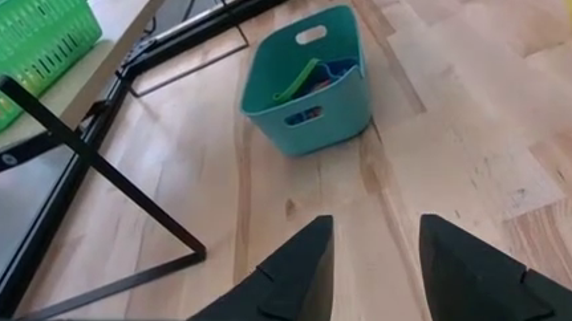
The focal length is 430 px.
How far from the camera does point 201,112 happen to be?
54.6 centimetres

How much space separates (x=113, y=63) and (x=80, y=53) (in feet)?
0.134

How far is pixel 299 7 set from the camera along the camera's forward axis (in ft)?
2.176

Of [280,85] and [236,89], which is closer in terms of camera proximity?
[280,85]

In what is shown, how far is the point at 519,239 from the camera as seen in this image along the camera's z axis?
0.221 metres

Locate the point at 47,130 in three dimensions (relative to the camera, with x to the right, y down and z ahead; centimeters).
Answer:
(-13.5, -1.7, 26.1)

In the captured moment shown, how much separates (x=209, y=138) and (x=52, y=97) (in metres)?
0.195

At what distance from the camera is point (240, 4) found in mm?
751

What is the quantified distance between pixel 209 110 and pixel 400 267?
1.151ft

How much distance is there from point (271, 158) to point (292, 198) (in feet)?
0.211

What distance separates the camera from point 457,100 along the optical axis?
0.328m

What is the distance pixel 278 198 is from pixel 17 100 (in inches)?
7.19

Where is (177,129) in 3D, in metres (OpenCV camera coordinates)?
(-0.130, -0.038, 0.539)

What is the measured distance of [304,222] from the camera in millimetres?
314

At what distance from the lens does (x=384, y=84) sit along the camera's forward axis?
0.394 m

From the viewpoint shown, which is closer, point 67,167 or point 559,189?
point 559,189

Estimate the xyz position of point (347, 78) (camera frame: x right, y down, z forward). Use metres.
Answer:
(0.045, -0.060, 0.314)

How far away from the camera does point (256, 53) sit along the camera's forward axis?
1.419ft

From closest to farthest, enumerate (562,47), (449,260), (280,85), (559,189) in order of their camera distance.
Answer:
(449,260)
(559,189)
(562,47)
(280,85)

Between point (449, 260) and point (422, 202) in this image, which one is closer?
point (449, 260)

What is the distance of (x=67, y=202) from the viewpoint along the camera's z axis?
0.525 metres

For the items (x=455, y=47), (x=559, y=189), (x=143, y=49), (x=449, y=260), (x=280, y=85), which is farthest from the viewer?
(x=143, y=49)

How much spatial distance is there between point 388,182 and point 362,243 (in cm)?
5.3
